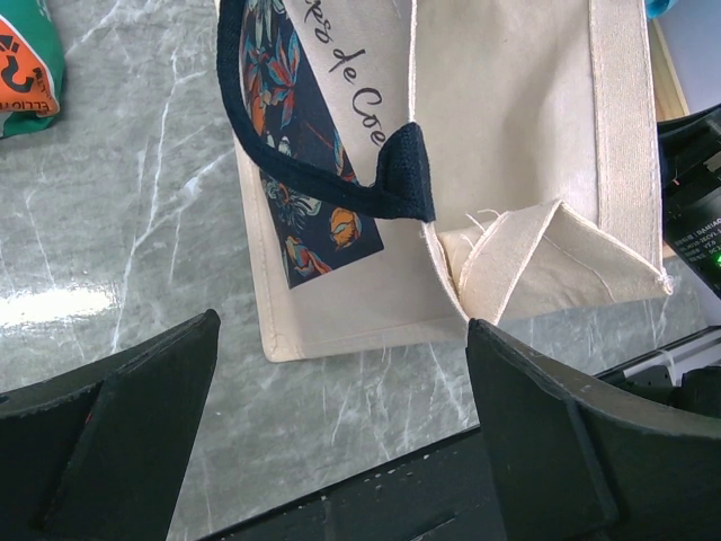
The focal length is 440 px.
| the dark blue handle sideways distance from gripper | 2.0 cm right |
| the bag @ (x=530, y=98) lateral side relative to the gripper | Right |
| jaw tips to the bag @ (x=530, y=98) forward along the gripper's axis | 19.0 cm |
